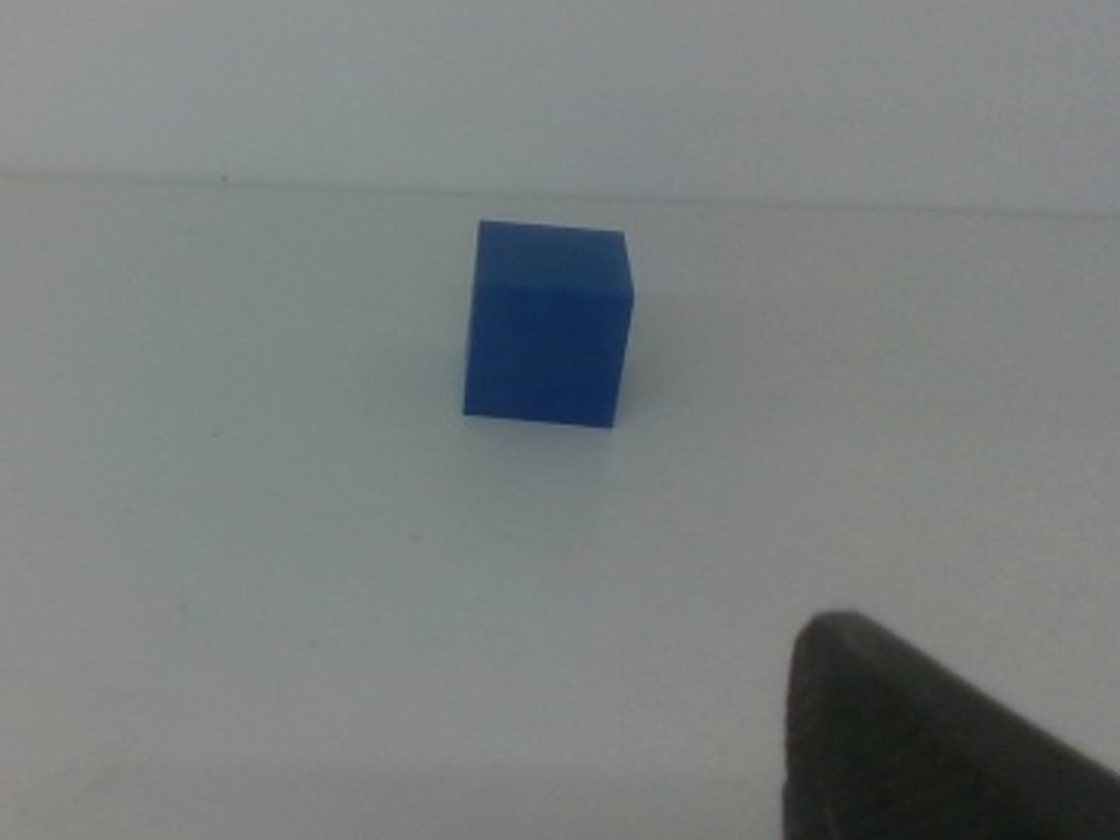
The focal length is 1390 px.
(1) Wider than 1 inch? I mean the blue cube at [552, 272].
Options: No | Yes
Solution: Yes
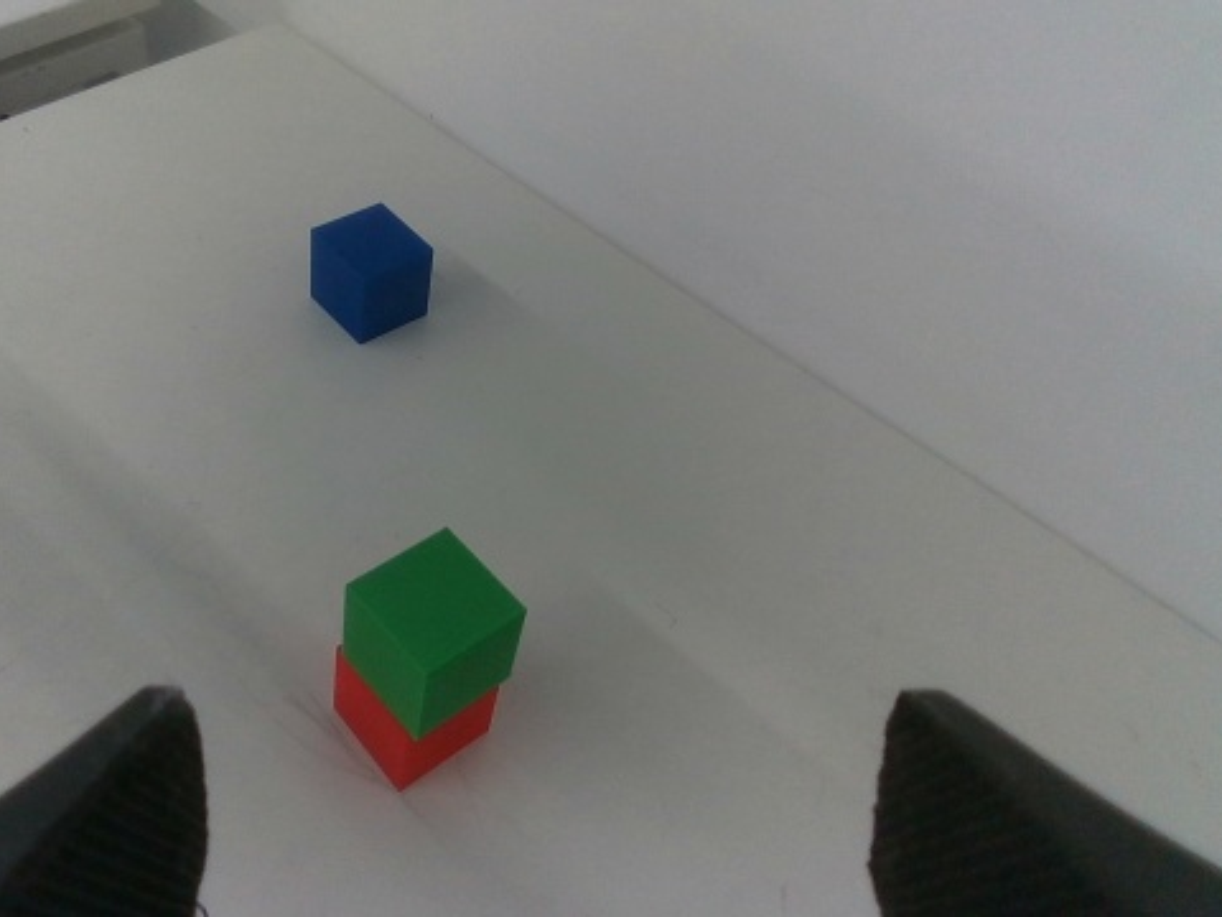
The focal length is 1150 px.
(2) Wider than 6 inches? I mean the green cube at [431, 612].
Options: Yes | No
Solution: No
